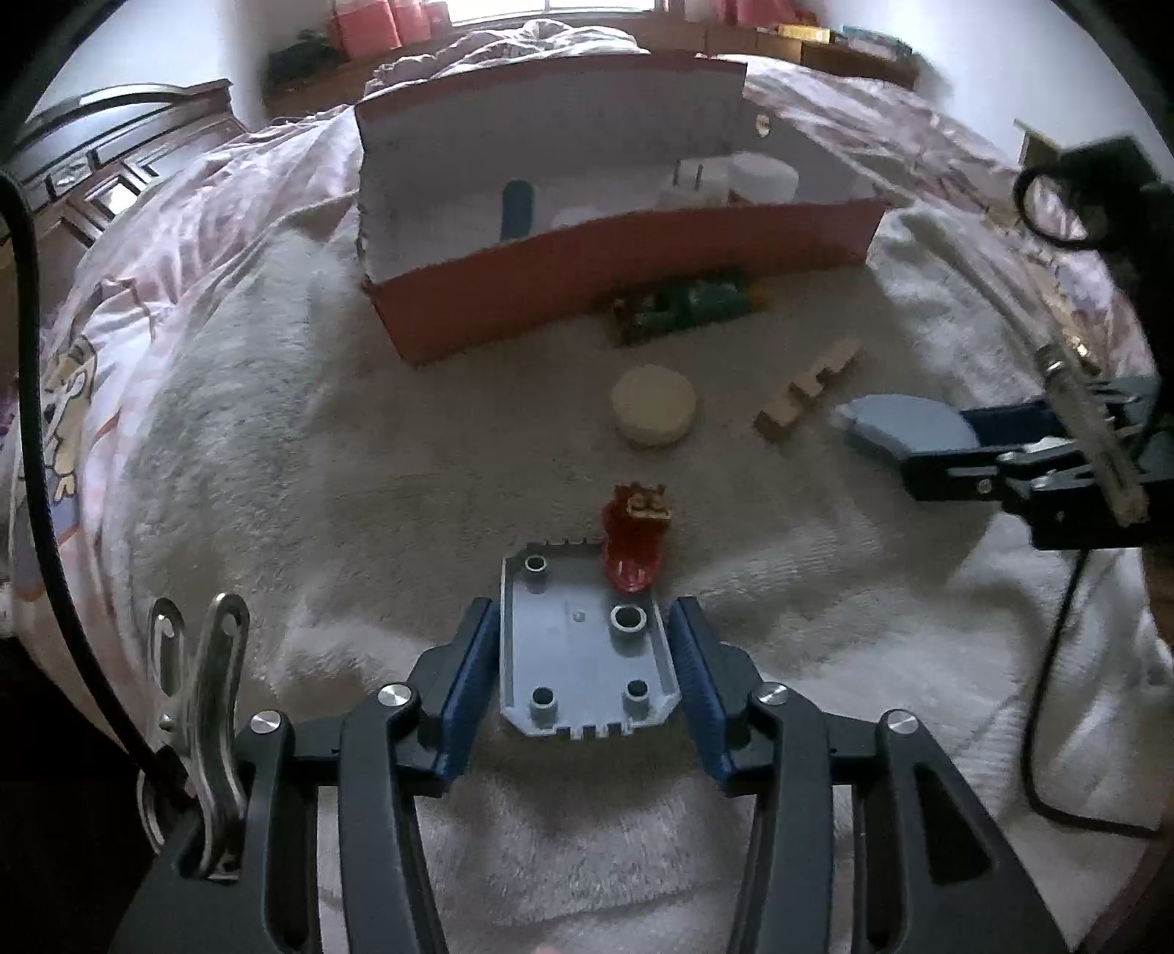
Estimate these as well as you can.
Prompt: Is the flat grey plastic plate at 582,654 less wide than 0.016 meters? Yes or no?
Response: no

Prompt: What should the robot do to move the flat grey plastic plate at 582,654 to where the glossy red toy at 635,540 is? Give the distances along the camera's left/right, up/down and forward/back.
Response: right: 0.015 meters / up: 0.026 meters / forward: 0.021 meters

